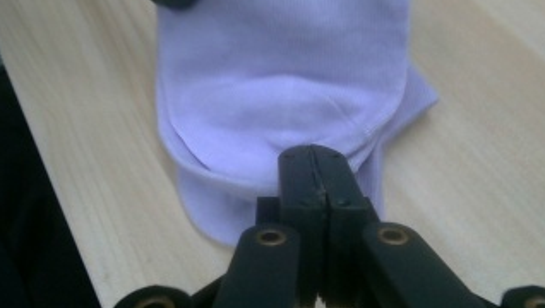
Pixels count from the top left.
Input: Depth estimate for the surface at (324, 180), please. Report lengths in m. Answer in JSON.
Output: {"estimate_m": 0.081}
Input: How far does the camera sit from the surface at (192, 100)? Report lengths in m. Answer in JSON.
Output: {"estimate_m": 0.118}
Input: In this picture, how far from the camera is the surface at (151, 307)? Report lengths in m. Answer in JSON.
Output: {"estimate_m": 0.056}
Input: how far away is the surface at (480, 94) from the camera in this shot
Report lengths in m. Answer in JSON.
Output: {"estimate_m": 0.146}
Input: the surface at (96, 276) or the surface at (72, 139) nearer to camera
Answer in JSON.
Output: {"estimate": "surface at (96, 276)"}
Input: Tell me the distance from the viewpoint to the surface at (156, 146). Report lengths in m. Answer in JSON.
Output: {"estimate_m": 0.152}
